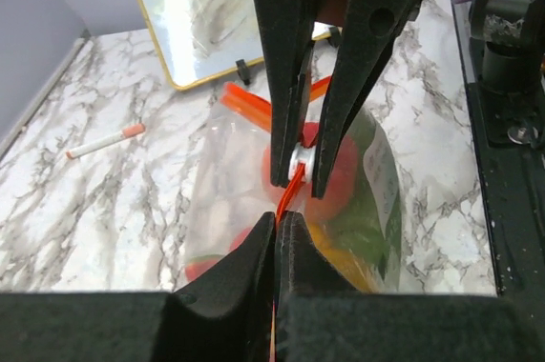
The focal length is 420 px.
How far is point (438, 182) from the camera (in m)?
0.447
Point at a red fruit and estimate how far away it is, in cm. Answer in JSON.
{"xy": [322, 210], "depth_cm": 20.0}
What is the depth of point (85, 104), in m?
0.702
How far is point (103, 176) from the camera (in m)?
0.577
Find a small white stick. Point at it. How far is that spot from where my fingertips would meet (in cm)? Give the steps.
Where the fingertips would meet: pixel (279, 221), depth ≈ 14.9 cm
Small white stick: pixel (134, 130), depth ≈ 61.8 cm
Ahead = object depth - fingertip depth = 61.8 - 14.9 = 46.9 cm
Right of the fingertips ≈ -24.1 cm
Down from the fingertips ≈ -7.7 cm
Total distance = √(ahead² + right² + down²) = √(46.9² + (-24.1)² + (-7.7)²) = 53.3 cm
